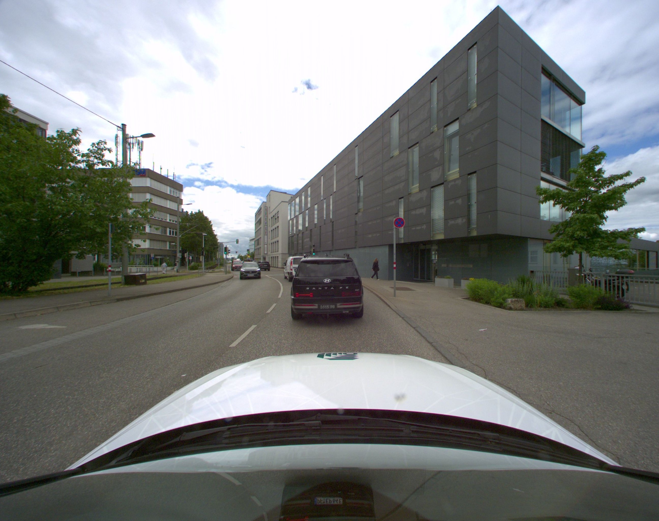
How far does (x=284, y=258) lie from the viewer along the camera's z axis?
54078mm

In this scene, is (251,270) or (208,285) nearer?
(208,285)

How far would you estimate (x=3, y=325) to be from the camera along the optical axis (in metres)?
6.09

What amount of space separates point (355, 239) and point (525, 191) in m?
13.6

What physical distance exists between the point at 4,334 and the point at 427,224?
16.7 meters

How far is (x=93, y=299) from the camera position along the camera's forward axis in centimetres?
946

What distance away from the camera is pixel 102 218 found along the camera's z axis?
36.7 ft

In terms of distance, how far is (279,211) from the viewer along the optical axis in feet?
184

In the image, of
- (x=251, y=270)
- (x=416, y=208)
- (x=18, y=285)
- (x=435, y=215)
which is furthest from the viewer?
(x=251, y=270)

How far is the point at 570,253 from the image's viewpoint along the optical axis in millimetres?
8840

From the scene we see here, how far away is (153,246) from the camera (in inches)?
2162

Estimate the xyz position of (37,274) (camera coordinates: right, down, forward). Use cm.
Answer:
(-1171, 60, 973)

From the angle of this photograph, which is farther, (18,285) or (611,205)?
(18,285)

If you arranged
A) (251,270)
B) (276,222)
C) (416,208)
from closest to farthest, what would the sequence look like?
(416,208), (251,270), (276,222)

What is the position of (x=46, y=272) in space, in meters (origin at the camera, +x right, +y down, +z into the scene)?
(-11.87, 0.53, 10.18)

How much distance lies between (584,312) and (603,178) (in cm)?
461

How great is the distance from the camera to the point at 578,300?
7.92 m

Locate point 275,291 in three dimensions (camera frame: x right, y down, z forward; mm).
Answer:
(-3046, 1649, 12844)

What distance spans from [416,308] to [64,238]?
584 inches

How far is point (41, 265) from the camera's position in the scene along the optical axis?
981 centimetres

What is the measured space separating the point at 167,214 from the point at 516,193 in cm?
6851

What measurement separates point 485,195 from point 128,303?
15965mm
